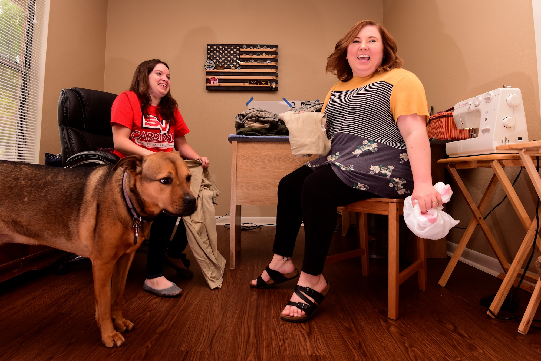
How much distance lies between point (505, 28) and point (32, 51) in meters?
3.48

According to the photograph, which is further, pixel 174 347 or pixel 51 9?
pixel 51 9

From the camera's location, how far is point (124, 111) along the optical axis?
1.64m

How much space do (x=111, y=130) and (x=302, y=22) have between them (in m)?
2.71

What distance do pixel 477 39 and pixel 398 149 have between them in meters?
1.46

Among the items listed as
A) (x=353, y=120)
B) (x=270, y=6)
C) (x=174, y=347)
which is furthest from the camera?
(x=270, y=6)

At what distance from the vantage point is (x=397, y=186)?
130 centimetres

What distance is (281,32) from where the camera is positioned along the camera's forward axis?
3.76 metres

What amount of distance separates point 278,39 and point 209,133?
1427 mm

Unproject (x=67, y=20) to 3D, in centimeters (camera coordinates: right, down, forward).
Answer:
(-195, -154, 296)

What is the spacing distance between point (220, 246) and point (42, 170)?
1626 mm

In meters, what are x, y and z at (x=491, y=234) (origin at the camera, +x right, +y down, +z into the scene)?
(1.19, 0.29, 1.66)

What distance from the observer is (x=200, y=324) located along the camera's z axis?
3.93 feet

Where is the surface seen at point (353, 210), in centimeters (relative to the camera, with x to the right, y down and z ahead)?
(38, 14, 140)

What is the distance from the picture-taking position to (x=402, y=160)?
1307 mm

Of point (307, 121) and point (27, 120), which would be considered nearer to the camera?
point (307, 121)

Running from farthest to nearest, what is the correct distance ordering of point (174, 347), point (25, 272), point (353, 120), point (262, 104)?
point (262, 104) → point (25, 272) → point (353, 120) → point (174, 347)

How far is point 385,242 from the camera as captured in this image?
7.57ft

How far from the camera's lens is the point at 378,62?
1408 mm

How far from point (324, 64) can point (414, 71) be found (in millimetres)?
1085

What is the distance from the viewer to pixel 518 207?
1363 millimetres

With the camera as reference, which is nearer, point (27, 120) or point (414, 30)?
point (27, 120)

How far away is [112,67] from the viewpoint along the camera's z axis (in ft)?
12.1
